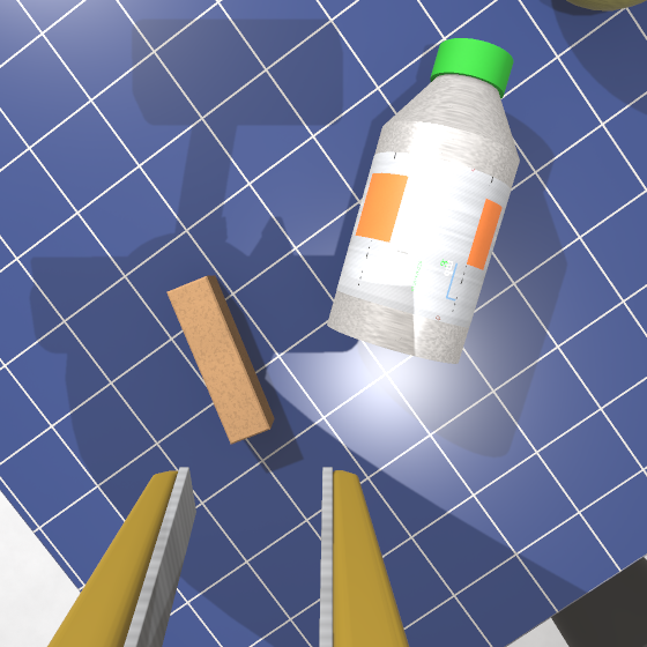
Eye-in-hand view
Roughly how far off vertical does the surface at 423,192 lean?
74°

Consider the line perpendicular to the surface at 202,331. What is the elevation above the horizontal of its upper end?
90°

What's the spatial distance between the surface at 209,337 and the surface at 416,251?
9.8cm

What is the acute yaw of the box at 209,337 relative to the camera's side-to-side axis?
68°

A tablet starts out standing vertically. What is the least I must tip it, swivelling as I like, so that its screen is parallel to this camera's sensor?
85°

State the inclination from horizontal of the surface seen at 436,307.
18°

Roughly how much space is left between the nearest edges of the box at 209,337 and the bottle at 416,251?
4.1cm

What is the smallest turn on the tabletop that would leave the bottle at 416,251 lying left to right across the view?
74°

